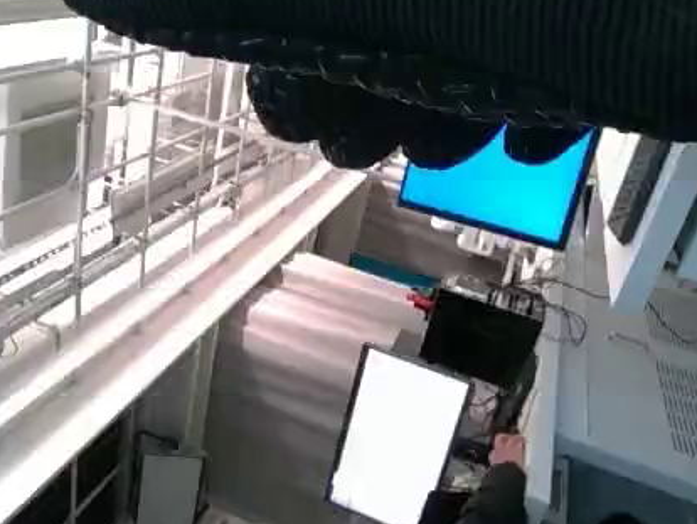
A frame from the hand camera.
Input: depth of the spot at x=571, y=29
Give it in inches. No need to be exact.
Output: I'd say 2 inches.
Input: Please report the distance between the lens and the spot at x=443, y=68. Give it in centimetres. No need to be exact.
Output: It's 7 centimetres away.
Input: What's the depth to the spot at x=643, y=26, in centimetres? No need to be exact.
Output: Somewhere near 6 centimetres.
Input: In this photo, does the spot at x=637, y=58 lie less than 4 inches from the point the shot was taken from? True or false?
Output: True.
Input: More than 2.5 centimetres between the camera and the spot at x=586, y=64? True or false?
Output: True.
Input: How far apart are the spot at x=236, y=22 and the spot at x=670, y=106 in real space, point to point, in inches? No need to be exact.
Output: 2 inches
